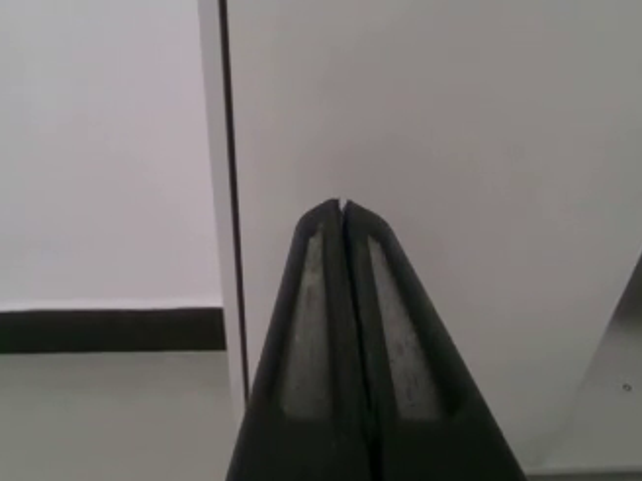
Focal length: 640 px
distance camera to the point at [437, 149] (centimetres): 31.6
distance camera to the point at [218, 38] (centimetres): 26.2
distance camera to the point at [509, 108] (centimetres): 30.7
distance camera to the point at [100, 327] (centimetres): 74.1
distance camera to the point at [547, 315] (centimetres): 40.9
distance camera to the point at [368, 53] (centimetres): 27.9
